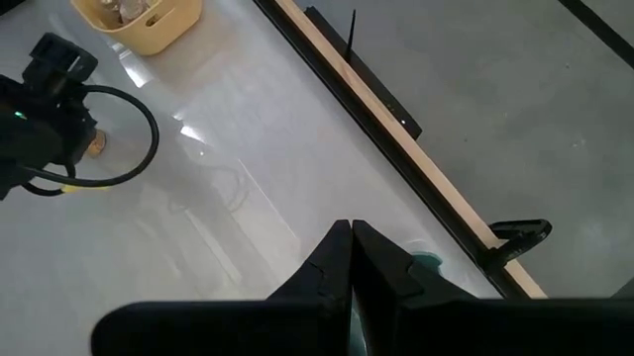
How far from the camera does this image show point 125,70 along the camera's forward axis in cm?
46.6

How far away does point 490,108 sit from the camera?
1325 millimetres

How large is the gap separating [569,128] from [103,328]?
5.375 ft

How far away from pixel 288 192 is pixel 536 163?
1.237 metres

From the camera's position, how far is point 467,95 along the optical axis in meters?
1.340

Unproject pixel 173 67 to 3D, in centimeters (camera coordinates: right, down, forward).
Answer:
(-21.4, -16.1, 46.3)

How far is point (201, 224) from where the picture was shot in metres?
0.420

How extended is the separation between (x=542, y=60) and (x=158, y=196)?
156.8cm

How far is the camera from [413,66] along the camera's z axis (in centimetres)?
137.5

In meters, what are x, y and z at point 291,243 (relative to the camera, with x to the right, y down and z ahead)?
(-0.039, 0.083, 0.412)

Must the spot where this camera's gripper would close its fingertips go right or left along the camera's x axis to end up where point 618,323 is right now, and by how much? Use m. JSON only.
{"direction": "right", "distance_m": 0.023}

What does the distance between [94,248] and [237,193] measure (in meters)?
0.200

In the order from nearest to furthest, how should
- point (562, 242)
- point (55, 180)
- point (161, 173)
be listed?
point (55, 180) < point (161, 173) < point (562, 242)

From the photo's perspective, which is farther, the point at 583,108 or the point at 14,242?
the point at 583,108

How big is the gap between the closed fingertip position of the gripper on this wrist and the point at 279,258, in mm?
317

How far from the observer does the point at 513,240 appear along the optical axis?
0.377 meters

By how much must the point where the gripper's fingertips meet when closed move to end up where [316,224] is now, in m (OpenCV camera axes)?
(-0.018, 0.041, 0.305)

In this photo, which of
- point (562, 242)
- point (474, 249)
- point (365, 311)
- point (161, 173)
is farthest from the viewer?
point (562, 242)

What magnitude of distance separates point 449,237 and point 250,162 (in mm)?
275

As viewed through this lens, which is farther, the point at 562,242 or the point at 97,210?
the point at 562,242

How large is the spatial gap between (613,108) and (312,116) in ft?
4.895

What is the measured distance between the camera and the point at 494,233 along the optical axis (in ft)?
1.338

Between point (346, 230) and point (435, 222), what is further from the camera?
point (435, 222)

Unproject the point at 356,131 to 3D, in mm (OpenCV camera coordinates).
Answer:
(46, -64, 435)

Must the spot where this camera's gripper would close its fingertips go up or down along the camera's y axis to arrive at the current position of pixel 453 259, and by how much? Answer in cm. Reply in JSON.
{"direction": "down", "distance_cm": 8.2}

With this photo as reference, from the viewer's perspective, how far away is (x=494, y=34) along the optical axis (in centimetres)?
138.8

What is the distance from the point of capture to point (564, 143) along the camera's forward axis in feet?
4.210
